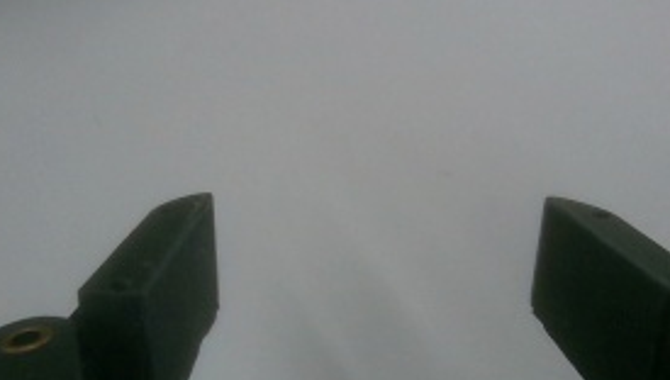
The spot at pixel column 169, row 81 — depth? Answer in a sentence.
It's roughly 10.1 inches from the lens.

Is the spot at pixel column 339, row 132 nearer the camera than the spot at pixel column 3, row 35, or is it the reverse? Tell me briefly.
Closer: the spot at pixel column 339, row 132

In terms of depth, which comes first from the camera: the spot at pixel column 659, row 64 or the spot at pixel column 612, row 264? Tell me briefly.
Looks like the spot at pixel column 612, row 264.

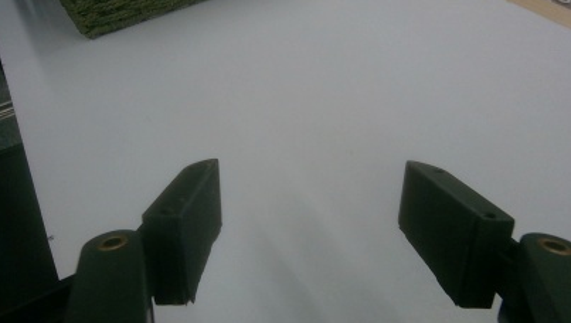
The spot at pixel column 197, row 136 — depth? Answer in a sentence.
It's roughly 9.1 inches from the lens.

Is the spot at pixel column 510, row 30 nearer the camera than the spot at pixel column 17, row 221, or is it the reverse? Tell me briefly.
Closer: the spot at pixel column 17, row 221

In terms of depth, which comes first from the camera: the spot at pixel column 510, row 81 or the spot at pixel column 17, row 275? Tell me briefly.
Looks like the spot at pixel column 17, row 275.

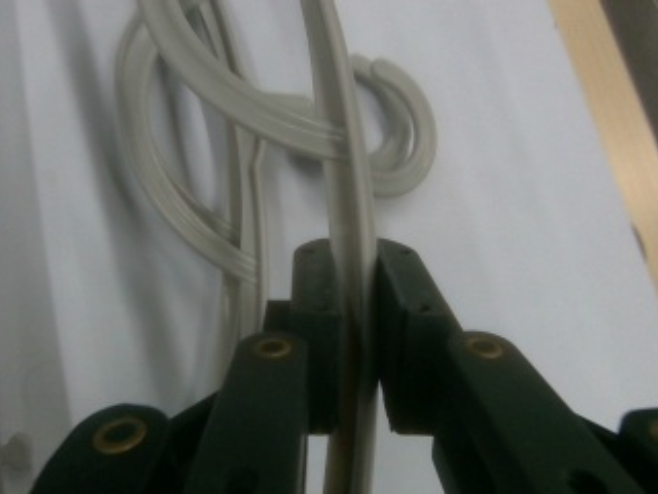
The spot at pixel column 628, row 332 — depth? Answer in a sentence.
It's roughly 10.4 inches from the lens.

Is the spot at pixel column 87, row 377 nearer the camera than the spot at pixel column 268, row 237, or is it the reverse? Tell me briefly.
Closer: the spot at pixel column 87, row 377

In terms of depth, which comes first from the camera: the spot at pixel column 81, row 250 or the spot at pixel column 379, row 299? Tell me briefly.
Looks like the spot at pixel column 379, row 299.

